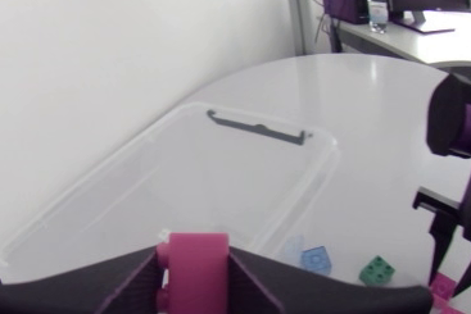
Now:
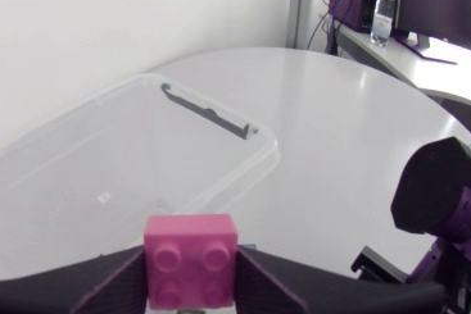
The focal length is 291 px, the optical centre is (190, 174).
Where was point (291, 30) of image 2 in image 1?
[297, 37]
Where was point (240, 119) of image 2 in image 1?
[293, 128]
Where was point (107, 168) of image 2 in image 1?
[166, 202]
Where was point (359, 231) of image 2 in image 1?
[413, 211]
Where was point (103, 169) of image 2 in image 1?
[163, 204]
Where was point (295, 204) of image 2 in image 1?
[349, 201]
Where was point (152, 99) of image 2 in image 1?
[199, 126]
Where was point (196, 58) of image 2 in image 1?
[215, 84]
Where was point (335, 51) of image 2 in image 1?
[340, 49]
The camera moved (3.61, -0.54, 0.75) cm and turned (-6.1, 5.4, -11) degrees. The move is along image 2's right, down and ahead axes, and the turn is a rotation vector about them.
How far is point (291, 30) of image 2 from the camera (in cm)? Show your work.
Same point in image 1: (297, 37)
Lens distortion: too large to triangulate
Depth ~ 80.8 cm
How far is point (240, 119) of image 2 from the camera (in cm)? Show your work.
Same point in image 1: (293, 128)
Lens distortion: too large to triangulate
Depth ~ 25.2 cm
